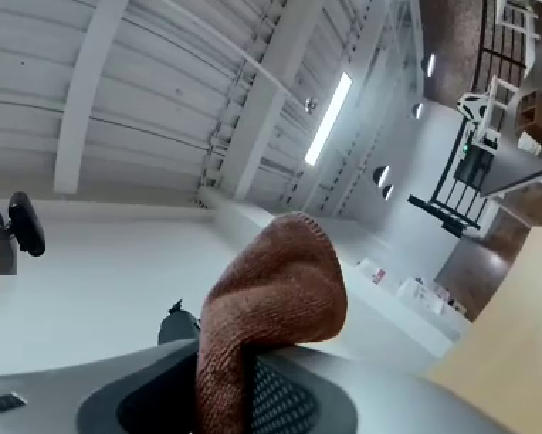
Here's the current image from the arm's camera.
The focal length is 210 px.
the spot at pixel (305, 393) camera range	0.044 m
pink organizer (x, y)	no pink organizer visible
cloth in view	true
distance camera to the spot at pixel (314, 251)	0.078 m
